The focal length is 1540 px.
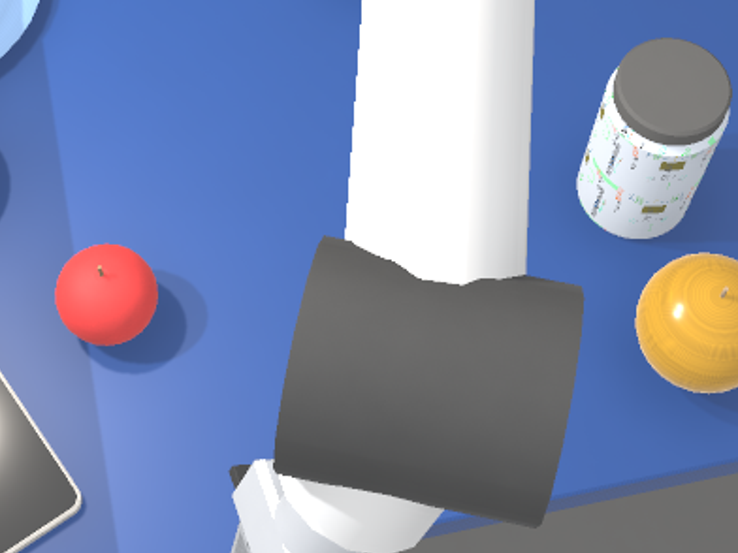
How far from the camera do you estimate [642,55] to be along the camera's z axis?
88.3 centimetres

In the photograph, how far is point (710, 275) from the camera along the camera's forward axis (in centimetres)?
88.9

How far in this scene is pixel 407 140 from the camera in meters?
0.621

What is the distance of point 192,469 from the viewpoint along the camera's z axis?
2.971 ft

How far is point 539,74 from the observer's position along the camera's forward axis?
40.56 inches

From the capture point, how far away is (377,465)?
59.4 centimetres
